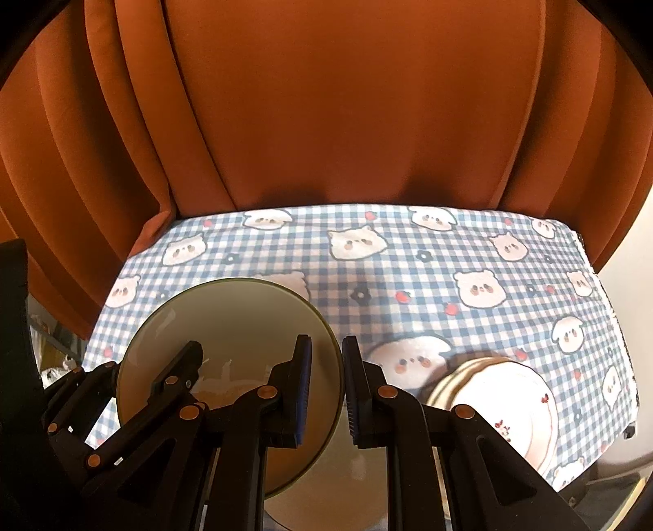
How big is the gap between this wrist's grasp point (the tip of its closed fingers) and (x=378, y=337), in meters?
0.216

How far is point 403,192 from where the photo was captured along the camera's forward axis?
0.481 m

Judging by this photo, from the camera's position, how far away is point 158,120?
0.290m

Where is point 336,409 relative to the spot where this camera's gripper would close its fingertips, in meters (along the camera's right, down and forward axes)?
(0.004, 0.019, -0.030)

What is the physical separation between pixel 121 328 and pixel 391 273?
0.485m

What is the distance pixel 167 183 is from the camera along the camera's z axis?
1.319 ft

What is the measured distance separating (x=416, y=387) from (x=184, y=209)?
0.552 meters

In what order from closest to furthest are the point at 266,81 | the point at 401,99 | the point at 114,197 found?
1. the point at 266,81
2. the point at 401,99
3. the point at 114,197

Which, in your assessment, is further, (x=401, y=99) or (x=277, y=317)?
(x=401, y=99)

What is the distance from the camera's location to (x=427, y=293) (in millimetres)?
369

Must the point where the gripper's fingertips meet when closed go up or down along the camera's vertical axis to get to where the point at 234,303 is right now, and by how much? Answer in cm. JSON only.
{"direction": "up", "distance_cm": 2.3}

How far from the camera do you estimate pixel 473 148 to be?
1.212ft

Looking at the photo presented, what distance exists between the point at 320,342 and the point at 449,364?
258mm

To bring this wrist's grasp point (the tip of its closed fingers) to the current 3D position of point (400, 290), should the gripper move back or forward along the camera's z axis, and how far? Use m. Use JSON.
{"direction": "forward", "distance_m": 0.246}

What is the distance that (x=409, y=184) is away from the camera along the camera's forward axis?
0.463m

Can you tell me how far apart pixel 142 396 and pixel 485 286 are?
470 mm

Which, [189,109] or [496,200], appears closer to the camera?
[189,109]

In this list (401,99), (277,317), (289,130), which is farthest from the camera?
(289,130)

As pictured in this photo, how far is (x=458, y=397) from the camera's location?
0.220 m

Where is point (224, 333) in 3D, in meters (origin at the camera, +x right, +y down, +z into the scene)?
(-0.060, 0.032, 0.141)

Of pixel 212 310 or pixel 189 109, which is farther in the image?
pixel 189 109

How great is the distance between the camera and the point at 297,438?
0.210ft

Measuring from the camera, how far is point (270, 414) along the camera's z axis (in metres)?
0.071

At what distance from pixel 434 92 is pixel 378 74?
97 millimetres

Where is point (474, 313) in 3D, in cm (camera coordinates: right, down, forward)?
(23.6, 5.2, 34.2)

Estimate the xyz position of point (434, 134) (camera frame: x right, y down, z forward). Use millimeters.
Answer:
(194, -259, 360)

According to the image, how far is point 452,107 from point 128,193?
70.1 cm
